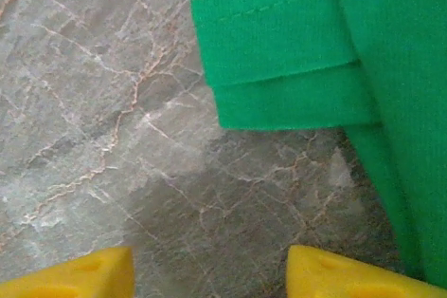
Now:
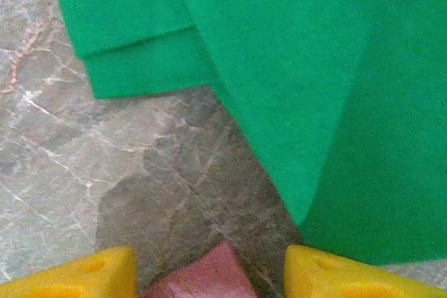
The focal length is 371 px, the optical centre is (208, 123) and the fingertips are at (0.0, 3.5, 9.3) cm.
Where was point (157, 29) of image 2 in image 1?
[305, 66]
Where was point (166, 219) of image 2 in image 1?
[278, 252]
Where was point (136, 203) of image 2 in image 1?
[249, 233]
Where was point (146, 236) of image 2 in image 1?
[256, 266]
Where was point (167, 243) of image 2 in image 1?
[277, 275]
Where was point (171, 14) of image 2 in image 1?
[328, 49]
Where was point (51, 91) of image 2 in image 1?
[171, 115]
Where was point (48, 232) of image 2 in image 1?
[158, 253]
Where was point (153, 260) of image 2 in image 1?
[262, 291]
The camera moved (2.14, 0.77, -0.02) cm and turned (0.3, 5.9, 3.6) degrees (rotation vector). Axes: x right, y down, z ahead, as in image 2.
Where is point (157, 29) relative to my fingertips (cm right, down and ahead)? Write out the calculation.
Same point in image 1: (305, 66)
Lens distortion: small
Corrected for the turn = (305, 66) rotated by (-0.3, -5.9, -3.6) degrees = (261, 64)
Shift in x = 261 - 157 = 104 px
Pixels from centre = 261 - 208 = 53 px
Depth = (focal length × move right - pixels from centre × move ahead) / shift = (371 × 2.14 - 53 × (-0.02)) / 104 = (793.94 - (-1.06)) / 104 = 795 / 104 = 7.6 cm
Right of the camera = (x - centre x) × depth / focal length = (157 - 208) × 7.6 / 371 = -1.0 cm
Down from the camera = (y - centre y) × depth / focal length = (29 - 123) × 7.6 / 371 = -1.9 cm
Offset = (right, down, depth) - fingertips = (-1.0, -1.9, 7.6) - (0.0, 3.5, 9.3) = (-1.0, -5.4, -1.7) cm
Is that point where the fingertips would close? no
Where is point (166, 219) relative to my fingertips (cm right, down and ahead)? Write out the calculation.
Same point in image 1: (278, 252)
Lens distortion: small
Corrected for the turn = (278, 252) rotated by (-0.3, -5.9, -3.6) degrees = (247, 249)
Shift in x = 247 - 166 = 81 px
Pixels from centre = 247 - 208 = 39 px
Depth = (focal length × move right - pixels from centre × move ahead) / shift = (371 × 2.14 - 39 × (-0.02)) / 81 = (793.94 - (-0.78)) / 81 = 794.72 / 81 = 9.8 cm
Right of the camera = (x - centre x) × depth / focal length = (166 - 208) × 9.8 / 371 = -1.1 cm
Down from the camera = (y - centre y) × depth / focal length = (219 - 123) × 9.8 / 371 = 2.5 cm
Offset = (right, down, depth) - fingertips = (-1.1, 2.5, 9.8) - (0.0, 3.5, 9.3) = (-1.1, -1.0, 0.5) cm
Is that point where the fingertips would close? maybe
